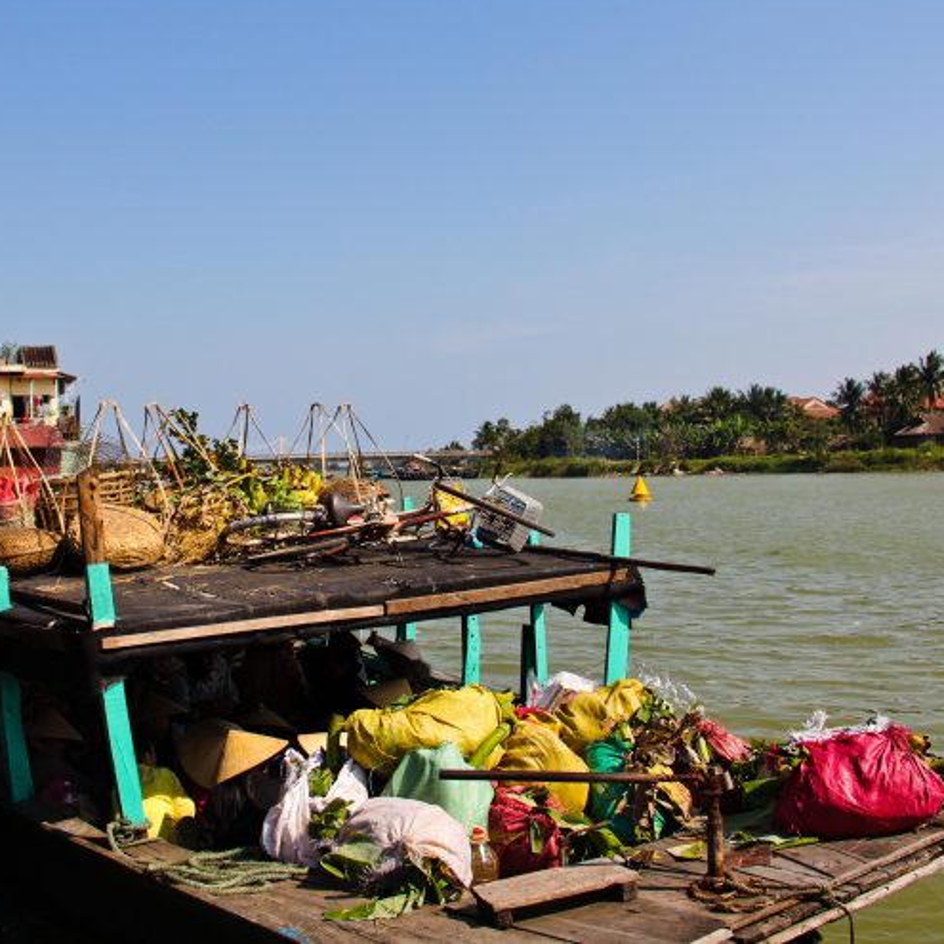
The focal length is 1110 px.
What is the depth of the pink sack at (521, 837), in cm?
430.1
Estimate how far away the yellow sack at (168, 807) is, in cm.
489.6
